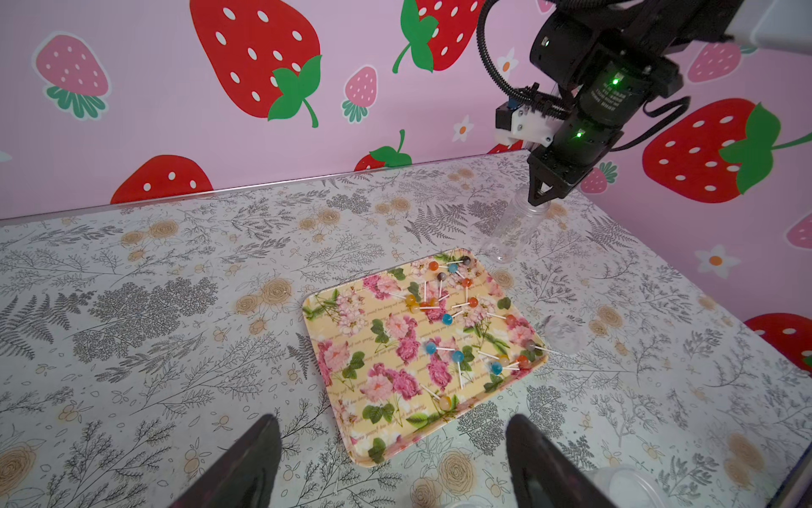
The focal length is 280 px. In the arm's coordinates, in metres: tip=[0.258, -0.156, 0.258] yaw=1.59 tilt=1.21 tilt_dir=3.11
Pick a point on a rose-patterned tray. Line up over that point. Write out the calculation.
Rose-patterned tray: at (370, 335)
Where the gripper would land: (362, 501)
Gap right in the picture ~ -0.003 m
Gap up in the picture ~ 0.164 m
Picture right, in the arm's axes = (cos(yaw), sin(yaw)) = (cos(1.59), sin(1.59)) = (-0.019, 1.000)
Picture up, in the arm's axes = (-sin(yaw), cos(yaw)) = (-1.000, -0.019)
Move = gap right * picture right + gap up * picture up = -0.003 * (-0.019, 1.000) + 0.164 * (-1.000, -0.019) = (-0.164, -0.006) m
Target = tip + move = (0.258, -0.156) + (-0.164, -0.006) = (0.094, -0.162) m
Length of the move = sqrt((-0.164)**2 + (-0.006)**2) = 0.164 m
Lined up before the move (within 0.02 m)? 0.164 >= 0.02, so no
